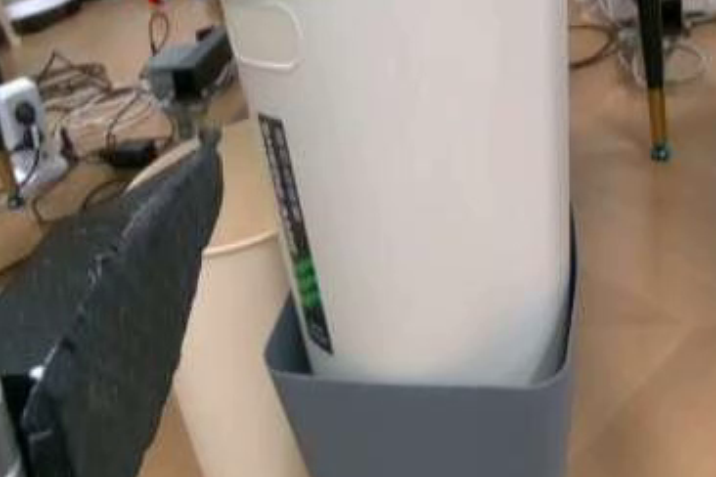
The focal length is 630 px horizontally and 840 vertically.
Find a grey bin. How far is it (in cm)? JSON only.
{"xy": [431, 462], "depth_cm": 39.3}
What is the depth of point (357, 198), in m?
0.345
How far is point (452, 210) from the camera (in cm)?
34.2
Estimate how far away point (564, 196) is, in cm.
41.4
